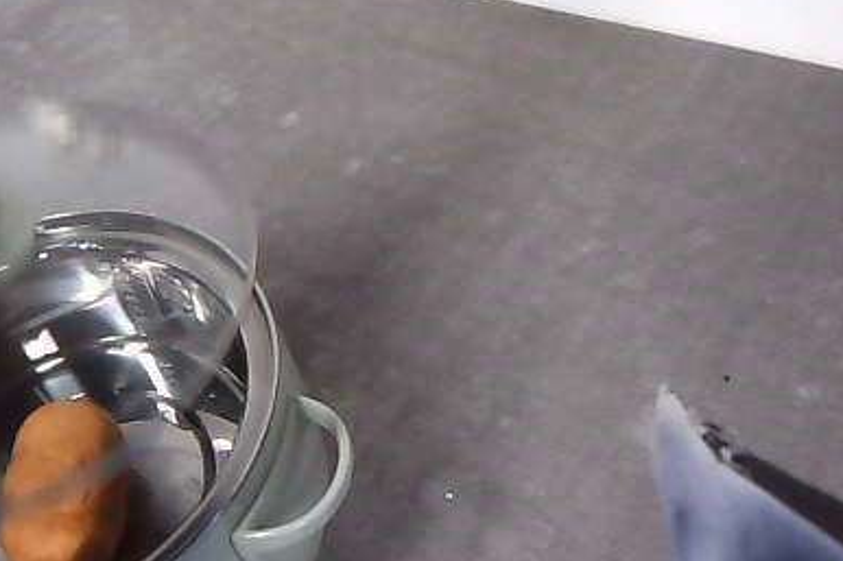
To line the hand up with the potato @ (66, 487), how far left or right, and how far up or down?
left 11.5 centimeters; down 19.2 centimeters
